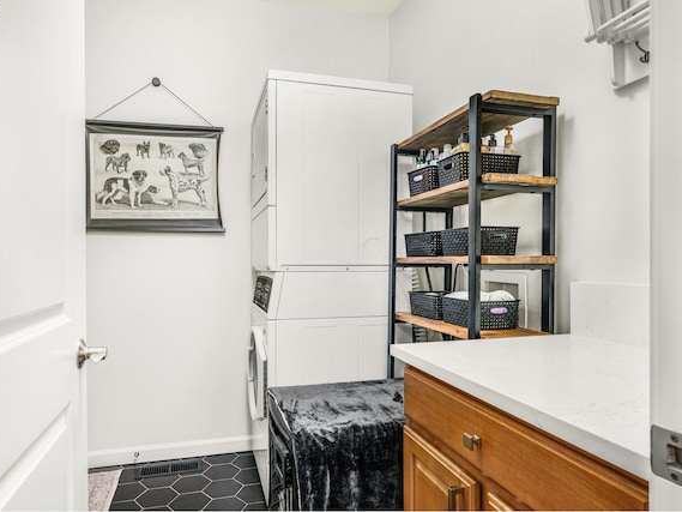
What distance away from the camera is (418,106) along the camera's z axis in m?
2.64

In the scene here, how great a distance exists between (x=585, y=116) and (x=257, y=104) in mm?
1850

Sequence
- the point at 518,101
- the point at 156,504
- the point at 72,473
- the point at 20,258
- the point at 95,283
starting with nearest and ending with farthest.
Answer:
the point at 20,258, the point at 72,473, the point at 518,101, the point at 156,504, the point at 95,283

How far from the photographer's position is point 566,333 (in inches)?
62.2

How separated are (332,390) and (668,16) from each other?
1571mm

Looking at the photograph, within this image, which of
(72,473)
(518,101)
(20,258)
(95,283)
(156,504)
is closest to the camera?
(20,258)

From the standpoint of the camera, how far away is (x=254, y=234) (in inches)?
106

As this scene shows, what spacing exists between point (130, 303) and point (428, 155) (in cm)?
191

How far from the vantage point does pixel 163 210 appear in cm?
270

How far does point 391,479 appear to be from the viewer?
1423 millimetres

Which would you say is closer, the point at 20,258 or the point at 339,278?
the point at 20,258

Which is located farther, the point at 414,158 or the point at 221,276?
the point at 221,276

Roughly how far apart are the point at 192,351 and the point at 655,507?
8.62 ft

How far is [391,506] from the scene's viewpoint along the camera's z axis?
1.41 m

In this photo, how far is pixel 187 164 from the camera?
2740mm

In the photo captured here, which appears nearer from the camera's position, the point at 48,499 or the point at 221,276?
the point at 48,499

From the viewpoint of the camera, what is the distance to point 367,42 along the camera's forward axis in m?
3.05

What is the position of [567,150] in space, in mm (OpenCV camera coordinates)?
(782, -365, 1599)

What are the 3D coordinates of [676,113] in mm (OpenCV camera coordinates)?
(325, -138, 451)

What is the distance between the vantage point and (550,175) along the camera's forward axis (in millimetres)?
1566

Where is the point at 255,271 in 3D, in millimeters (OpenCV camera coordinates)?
(-521, 95, 2768)

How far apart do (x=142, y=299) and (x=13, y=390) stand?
2167 mm

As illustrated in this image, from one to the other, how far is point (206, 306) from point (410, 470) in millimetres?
1885
